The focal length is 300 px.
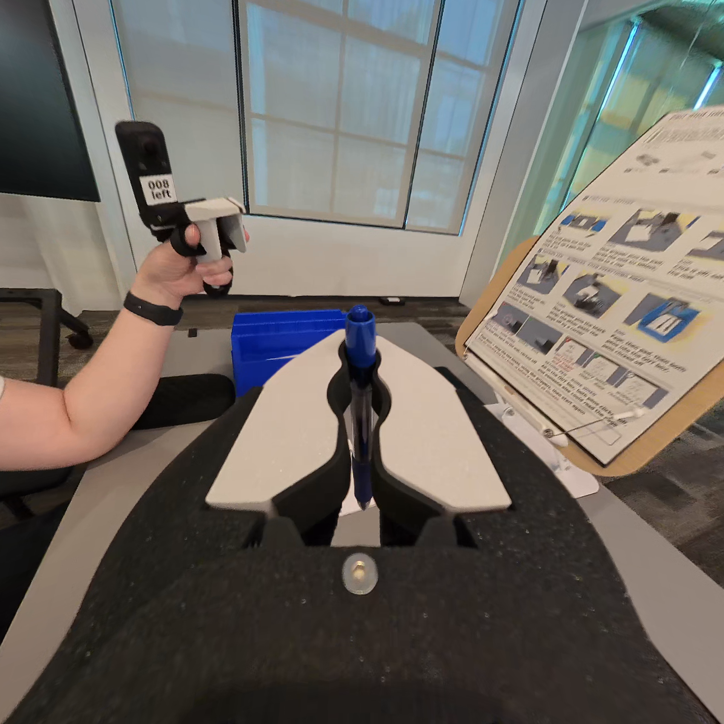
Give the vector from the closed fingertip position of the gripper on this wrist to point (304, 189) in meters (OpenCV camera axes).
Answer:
(-0.514, -1.530, 2.575)

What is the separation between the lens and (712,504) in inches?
56.88

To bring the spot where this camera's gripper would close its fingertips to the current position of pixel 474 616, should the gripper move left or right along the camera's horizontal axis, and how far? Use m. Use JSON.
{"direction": "right", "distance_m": 0.017}

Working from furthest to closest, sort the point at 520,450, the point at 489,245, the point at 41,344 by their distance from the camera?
the point at 489,245, the point at 41,344, the point at 520,450

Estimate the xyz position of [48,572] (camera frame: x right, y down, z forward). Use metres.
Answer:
(-0.321, 0.215, 0.311)

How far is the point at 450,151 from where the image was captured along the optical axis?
2.995 meters

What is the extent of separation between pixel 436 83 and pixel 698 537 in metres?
3.561

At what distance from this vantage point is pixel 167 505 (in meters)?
0.061

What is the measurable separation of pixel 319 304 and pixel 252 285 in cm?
65.9

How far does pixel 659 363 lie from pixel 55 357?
2028 mm

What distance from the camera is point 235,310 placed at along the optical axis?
8.913 ft

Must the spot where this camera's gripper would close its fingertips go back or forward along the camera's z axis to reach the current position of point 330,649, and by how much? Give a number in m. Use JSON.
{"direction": "back", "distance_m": 0.102}

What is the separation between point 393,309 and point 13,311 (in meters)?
3.065

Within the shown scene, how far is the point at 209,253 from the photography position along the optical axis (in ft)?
1.128

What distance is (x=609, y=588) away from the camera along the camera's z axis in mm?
51

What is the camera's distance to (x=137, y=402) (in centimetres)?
43.8

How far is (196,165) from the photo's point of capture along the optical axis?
2370 millimetres

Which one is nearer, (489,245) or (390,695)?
(390,695)

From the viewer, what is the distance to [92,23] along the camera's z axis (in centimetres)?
182.6

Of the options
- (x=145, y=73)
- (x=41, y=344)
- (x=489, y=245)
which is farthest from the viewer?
(x=489, y=245)

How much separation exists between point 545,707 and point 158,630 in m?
0.051

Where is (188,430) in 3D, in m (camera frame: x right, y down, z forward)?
(-0.284, 0.112, 0.499)

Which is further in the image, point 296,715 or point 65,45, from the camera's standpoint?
point 65,45

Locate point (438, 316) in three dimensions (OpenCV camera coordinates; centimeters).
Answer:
(82.8, -49.3, 329.4)

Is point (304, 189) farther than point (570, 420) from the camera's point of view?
Yes

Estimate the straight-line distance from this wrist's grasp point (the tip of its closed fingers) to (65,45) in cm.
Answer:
279.7

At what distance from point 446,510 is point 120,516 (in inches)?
18.20
